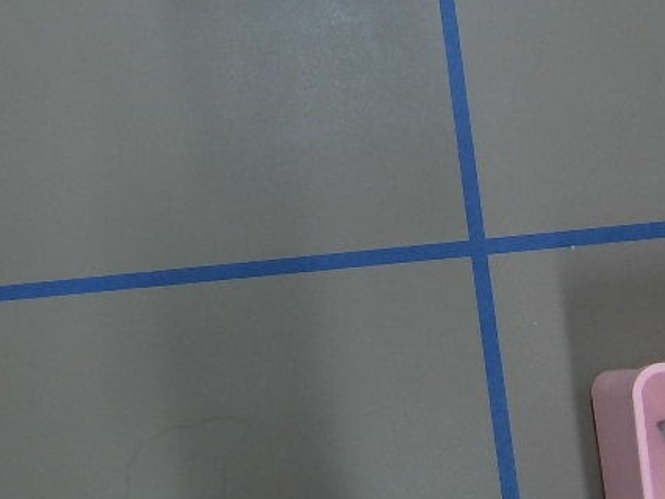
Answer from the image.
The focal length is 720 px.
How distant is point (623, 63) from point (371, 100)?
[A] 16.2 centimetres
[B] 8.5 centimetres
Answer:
[A]
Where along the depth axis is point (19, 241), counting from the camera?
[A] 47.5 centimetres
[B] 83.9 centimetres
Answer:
[A]
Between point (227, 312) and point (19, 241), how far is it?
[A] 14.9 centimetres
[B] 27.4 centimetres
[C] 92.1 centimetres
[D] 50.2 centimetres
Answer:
[A]
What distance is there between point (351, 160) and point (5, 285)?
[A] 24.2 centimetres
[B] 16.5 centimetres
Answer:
[A]
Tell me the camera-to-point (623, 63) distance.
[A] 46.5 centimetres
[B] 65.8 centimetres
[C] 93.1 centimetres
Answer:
[A]
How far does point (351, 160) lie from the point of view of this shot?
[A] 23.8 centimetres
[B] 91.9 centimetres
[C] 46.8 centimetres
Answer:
[C]
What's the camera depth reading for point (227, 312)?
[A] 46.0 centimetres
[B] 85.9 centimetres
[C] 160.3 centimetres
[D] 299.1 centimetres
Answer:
[A]
